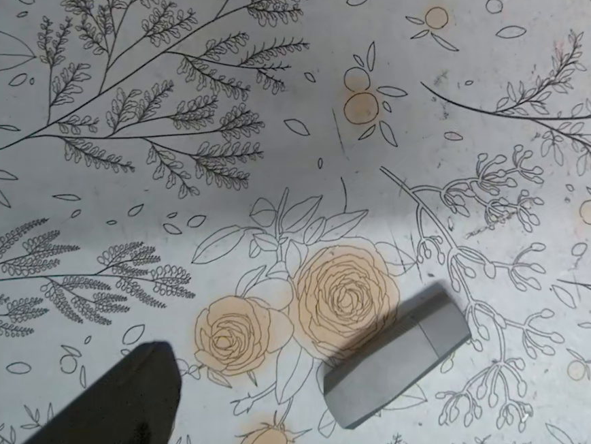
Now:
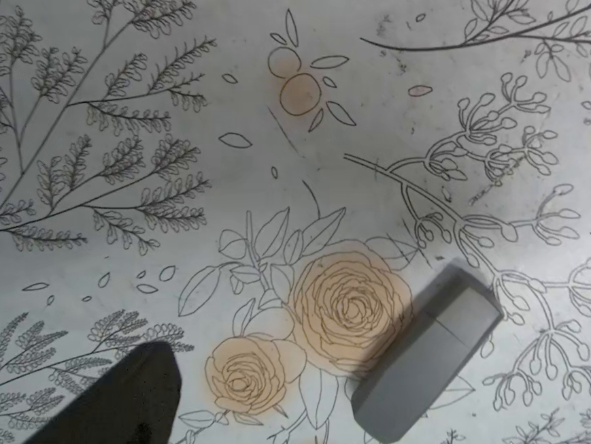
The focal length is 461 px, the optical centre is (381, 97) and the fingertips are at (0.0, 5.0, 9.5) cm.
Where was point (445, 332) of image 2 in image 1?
[422, 337]
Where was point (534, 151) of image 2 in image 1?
[524, 210]
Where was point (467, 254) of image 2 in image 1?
[453, 278]
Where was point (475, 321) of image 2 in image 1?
[446, 336]
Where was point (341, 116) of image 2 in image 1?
[387, 136]
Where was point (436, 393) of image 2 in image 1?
[395, 395]
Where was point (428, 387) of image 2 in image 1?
[391, 386]
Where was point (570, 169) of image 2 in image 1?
[546, 232]
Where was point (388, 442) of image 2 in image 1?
[341, 431]
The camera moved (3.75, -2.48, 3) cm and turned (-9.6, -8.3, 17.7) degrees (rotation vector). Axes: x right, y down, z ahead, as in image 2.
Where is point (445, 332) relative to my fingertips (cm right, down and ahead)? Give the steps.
Same point in image 1: (422, 337)
Lens distortion: small
With the camera's turn undone = (422, 337) rotated by (9.6, 8.3, -17.7) degrees = (543, 221)
Shift in y = 221 - 332 = -111 px
Pixels from centre = 221 - 97 = 124 px
Depth = (focal length · move down - pixels from centre · move ahead) / shift = (461 · (-2.48) - 124 · 3) / (-111) = (-1143.28 - 372) / (-111) = -1515.28 / (-111) = 13.7 cm
Right of the camera ≈ 1.9 cm
Down from the camera ≈ 6.5 cm
From the fingertips = (right, down, depth) - fingertips = (1.9, 6.5, 13.7) - (0.0, 5.0, 9.5) = (1.9, 1.5, 4.2) cm
Would the fingertips close on that exact spot? no
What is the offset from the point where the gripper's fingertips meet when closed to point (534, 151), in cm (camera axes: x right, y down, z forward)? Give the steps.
Same point in image 1: (524, 210)
Lens distortion: small
With the camera's turn undone = (524, 210) rotated by (9.6, 8.3, -17.7) degrees = (614, 75)
Shift in x = 614 - 534 = 80 px
Pixels from centre = 614 - 381 = 233 px
Depth = (focal length · move right - pixels from centre · move ahead) / shift = (461 · 3.75 - 233 · 3) / 80 = (1728.75 - 699) / 80 = 1029.75 / 80 = 12.9 cm
Right of the camera = (x - centre x) · depth / focal length = (534 - 381) · 12.9 / 461 = 4.3 cm
Down from the camera = (y - centre y) · depth / focal length = (151 - 97) · 12.9 / 461 = 1.5 cm
From the fingertips = (right, down, depth) - fingertips = (4.3, 1.5, 12.9) - (0.0, 5.0, 9.5) = (4.3, -3.5, 3.4) cm
Would the fingertips close on that exact spot? no
